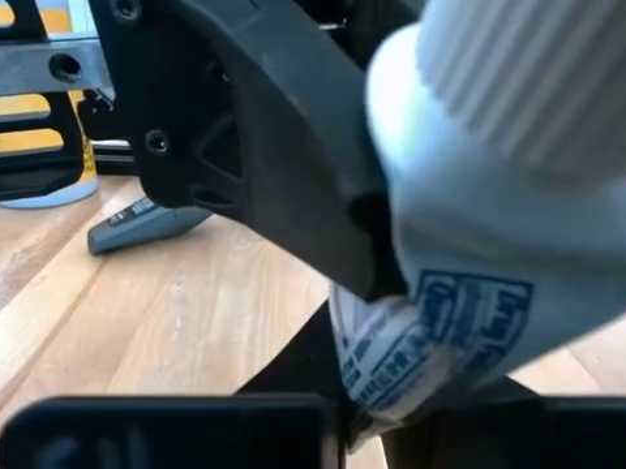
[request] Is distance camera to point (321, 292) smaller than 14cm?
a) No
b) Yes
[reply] a
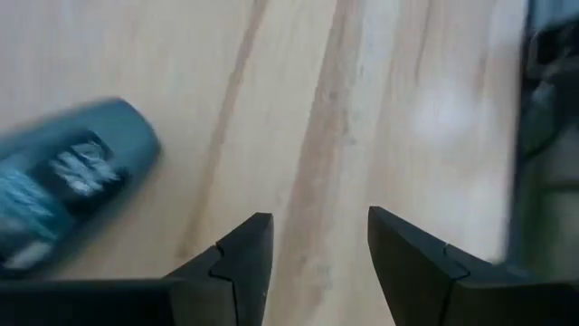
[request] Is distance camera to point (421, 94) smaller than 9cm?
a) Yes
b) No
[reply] b
